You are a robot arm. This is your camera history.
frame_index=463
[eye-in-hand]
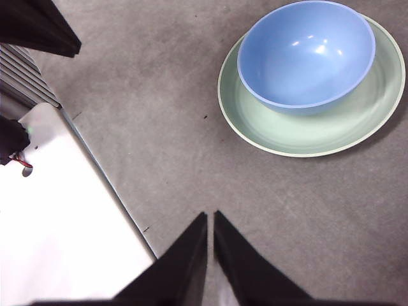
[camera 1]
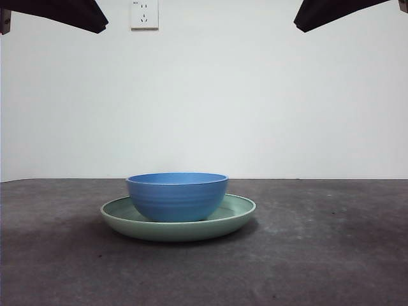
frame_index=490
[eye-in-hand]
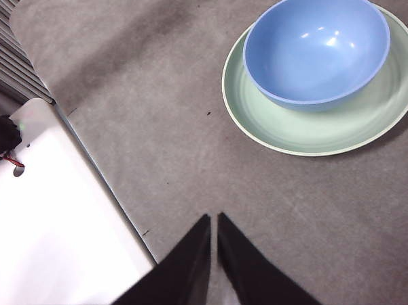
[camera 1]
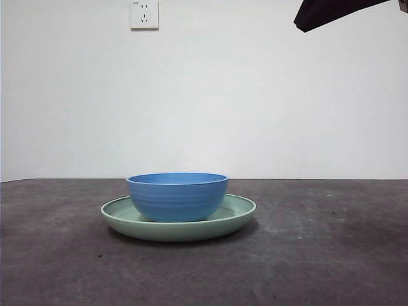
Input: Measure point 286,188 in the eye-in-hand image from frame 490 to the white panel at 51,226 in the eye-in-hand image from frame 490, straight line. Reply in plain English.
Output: About 28.7 cm, straight-line.
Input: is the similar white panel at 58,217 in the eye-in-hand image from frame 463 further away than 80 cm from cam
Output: No
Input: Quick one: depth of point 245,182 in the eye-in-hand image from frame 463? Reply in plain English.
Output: 32.7 cm or so.
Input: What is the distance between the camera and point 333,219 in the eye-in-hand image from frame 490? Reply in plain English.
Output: I'd estimate 28.6 cm.
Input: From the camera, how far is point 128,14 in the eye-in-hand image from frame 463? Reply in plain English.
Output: The camera is 49.8 cm from point 128,14 in the eye-in-hand image from frame 463.
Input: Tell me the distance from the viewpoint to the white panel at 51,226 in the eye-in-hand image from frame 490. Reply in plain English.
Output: 38.4 cm.
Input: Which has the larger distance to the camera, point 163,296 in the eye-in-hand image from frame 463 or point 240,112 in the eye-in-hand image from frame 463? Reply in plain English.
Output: I think point 240,112 in the eye-in-hand image from frame 463.
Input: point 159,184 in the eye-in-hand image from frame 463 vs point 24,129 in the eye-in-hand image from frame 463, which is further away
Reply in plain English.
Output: Point 24,129 in the eye-in-hand image from frame 463.
